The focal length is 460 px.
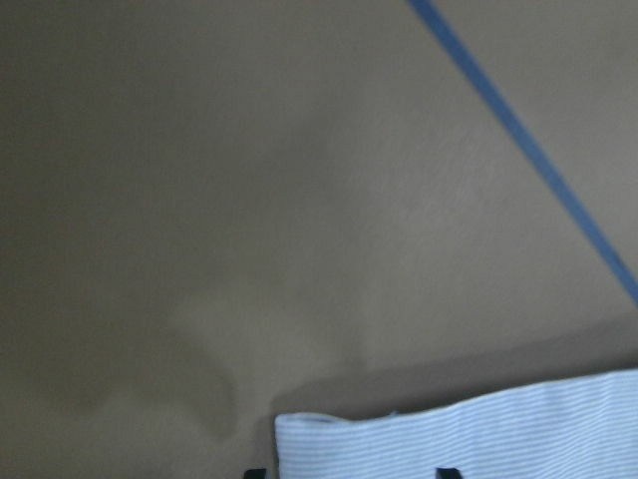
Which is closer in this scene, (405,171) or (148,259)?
(148,259)

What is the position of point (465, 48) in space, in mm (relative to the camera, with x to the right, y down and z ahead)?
(62, -83, 197)

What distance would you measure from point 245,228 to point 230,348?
0.140ft

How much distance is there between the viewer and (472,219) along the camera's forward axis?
20.2 centimetres

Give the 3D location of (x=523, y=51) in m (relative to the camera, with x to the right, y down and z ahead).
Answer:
(0.093, -0.087, 0.210)

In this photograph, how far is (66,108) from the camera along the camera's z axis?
14.1 cm

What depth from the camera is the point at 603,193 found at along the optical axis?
0.763 ft

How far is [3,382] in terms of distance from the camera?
137mm

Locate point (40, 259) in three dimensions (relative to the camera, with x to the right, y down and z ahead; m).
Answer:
(-0.084, 0.005, 0.139)

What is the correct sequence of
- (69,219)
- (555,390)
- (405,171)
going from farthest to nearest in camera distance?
1. (555,390)
2. (405,171)
3. (69,219)

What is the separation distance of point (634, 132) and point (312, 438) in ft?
0.72

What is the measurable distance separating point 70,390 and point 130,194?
6.4cm

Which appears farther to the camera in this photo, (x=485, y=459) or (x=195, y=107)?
(x=485, y=459)

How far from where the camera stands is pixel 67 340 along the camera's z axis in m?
0.14

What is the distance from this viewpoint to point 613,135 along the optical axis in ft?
0.76

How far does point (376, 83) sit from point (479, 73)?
52 millimetres

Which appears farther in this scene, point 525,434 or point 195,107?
point 525,434

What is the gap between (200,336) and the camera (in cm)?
15.8

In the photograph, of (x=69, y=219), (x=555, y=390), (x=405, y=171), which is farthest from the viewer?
(x=555, y=390)

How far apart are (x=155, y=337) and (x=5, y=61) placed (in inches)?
3.70

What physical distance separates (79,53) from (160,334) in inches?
3.61

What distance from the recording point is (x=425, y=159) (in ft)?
0.63

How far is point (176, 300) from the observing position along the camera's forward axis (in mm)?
155
